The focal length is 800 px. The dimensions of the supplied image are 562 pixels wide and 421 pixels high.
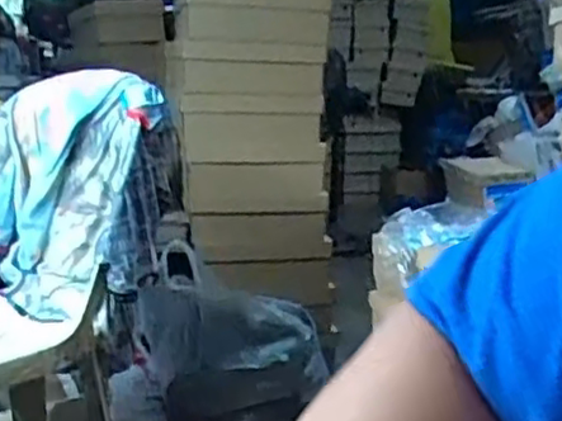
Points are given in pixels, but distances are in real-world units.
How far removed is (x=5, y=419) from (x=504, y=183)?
1.478 m

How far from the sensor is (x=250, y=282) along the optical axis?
189.9cm

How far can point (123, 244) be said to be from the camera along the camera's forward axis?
1.132 m

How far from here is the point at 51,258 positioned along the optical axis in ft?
4.311

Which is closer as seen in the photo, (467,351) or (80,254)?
(467,351)

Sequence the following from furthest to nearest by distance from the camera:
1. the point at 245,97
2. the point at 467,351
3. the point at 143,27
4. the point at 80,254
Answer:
the point at 143,27, the point at 245,97, the point at 80,254, the point at 467,351

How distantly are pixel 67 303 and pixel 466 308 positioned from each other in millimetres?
1026

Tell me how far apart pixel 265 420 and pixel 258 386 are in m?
0.072

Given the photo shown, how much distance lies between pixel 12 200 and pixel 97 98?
23.3cm

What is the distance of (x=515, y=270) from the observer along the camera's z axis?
28.7 centimetres

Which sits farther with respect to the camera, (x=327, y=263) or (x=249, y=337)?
(x=327, y=263)

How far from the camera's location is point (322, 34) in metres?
1.962

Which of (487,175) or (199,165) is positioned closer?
(199,165)

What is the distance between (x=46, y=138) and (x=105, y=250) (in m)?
0.295

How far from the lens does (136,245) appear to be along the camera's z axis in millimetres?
1161

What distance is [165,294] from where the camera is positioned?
5.800 ft

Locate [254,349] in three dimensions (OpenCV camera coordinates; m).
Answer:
(-0.056, 0.292, 1.687)

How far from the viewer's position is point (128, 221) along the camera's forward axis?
44.80 inches

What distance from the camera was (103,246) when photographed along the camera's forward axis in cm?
113.4

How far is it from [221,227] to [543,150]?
3.347 ft

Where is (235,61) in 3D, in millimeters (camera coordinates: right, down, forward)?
(-108, -351, 1888)

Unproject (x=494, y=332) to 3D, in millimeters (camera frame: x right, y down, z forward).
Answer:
(76, 44, 287)

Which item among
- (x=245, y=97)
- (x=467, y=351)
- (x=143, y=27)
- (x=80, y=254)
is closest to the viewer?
(x=467, y=351)
